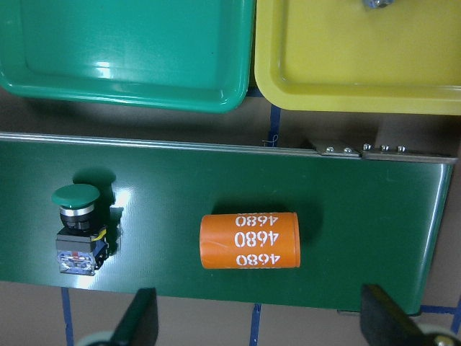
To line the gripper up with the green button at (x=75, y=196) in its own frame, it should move 0.146m to the left and 0.023m up.
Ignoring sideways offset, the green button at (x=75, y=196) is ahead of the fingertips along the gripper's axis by 0.131m.
